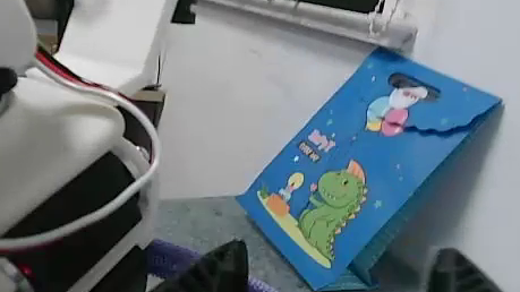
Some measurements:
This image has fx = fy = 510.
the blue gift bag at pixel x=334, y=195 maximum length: 253 millimeters.
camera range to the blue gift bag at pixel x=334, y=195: 538 millimeters.
